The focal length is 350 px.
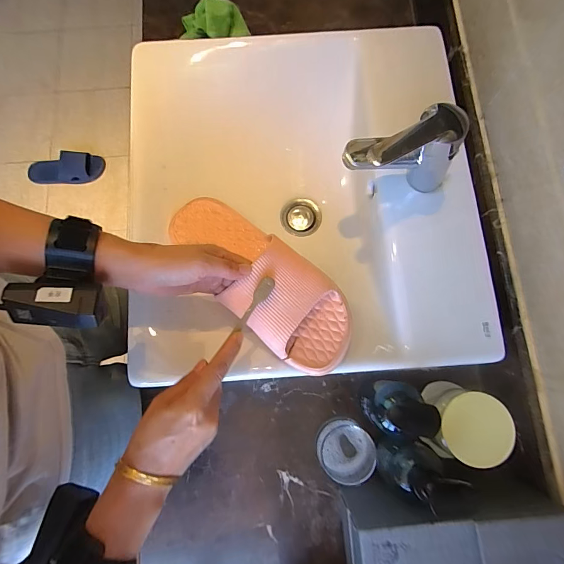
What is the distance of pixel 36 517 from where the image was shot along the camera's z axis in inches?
11.83

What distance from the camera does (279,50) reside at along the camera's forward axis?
509mm

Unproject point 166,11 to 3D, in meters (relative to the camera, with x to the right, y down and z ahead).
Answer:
(-0.208, -0.486, 0.638)

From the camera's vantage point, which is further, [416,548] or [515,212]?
[515,212]

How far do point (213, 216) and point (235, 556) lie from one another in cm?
45.3

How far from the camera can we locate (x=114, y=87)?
4.456ft

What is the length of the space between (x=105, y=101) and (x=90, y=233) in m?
1.330

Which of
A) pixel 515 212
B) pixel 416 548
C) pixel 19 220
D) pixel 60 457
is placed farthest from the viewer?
pixel 515 212

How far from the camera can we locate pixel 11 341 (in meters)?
0.308

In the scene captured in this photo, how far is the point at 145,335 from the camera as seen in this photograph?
40.6cm

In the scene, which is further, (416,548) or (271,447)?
(271,447)

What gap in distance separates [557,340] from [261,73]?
52.1cm

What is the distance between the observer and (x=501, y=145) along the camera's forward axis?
468 mm

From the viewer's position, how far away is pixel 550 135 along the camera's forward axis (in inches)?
15.35

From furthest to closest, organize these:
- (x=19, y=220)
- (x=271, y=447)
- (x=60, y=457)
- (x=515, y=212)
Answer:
(x=271, y=447), (x=515, y=212), (x=60, y=457), (x=19, y=220)

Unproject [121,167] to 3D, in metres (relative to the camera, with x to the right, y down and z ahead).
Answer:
(-0.595, -0.423, 1.313)

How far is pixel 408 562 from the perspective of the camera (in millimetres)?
363

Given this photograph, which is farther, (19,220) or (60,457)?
(60,457)

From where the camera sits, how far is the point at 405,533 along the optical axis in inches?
14.53

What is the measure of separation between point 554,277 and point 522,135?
176 mm

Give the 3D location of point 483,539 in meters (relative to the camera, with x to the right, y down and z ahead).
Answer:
(0.206, 0.265, 0.364)

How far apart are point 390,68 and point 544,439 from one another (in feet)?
1.722

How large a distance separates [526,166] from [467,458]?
1.158 ft
